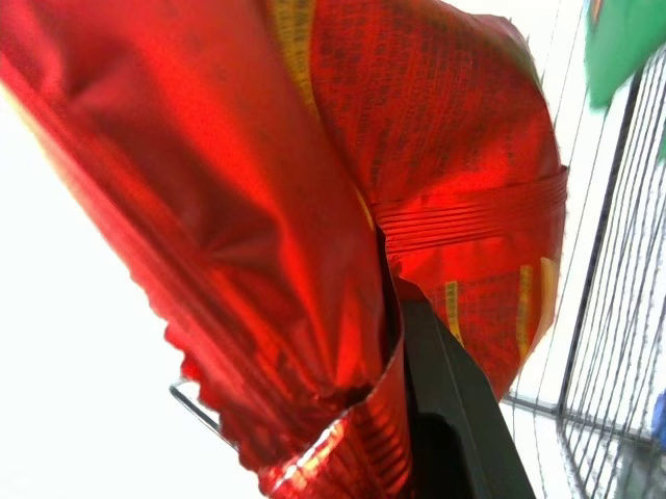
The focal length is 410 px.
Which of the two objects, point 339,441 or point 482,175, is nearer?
point 339,441

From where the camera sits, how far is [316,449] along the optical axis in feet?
0.205

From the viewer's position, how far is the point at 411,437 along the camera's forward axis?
6.5 cm

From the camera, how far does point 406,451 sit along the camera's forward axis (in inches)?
2.51

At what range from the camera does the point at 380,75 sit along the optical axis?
8.7cm

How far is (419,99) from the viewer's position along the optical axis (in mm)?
93

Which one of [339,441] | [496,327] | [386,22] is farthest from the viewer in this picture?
[496,327]

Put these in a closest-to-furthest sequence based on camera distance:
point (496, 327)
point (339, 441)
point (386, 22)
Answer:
point (339, 441)
point (386, 22)
point (496, 327)

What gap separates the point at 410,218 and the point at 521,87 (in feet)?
0.156

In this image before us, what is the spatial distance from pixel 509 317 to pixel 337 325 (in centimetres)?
7.8

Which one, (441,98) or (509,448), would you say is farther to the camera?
(441,98)

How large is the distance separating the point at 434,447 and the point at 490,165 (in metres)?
0.076

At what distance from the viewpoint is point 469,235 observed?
0.367ft

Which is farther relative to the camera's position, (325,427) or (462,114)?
(462,114)

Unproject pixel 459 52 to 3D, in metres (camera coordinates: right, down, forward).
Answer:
(0.030, -0.047, 0.096)

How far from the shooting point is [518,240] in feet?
0.390

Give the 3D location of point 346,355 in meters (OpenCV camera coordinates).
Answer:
(0.002, 0.017, 0.066)

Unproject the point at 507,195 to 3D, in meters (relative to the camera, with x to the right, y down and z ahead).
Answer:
(0.049, -0.016, 0.115)

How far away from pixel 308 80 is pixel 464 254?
63mm

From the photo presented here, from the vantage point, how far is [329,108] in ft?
0.275

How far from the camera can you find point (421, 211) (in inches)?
4.17

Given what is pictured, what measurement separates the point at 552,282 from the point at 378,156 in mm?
77
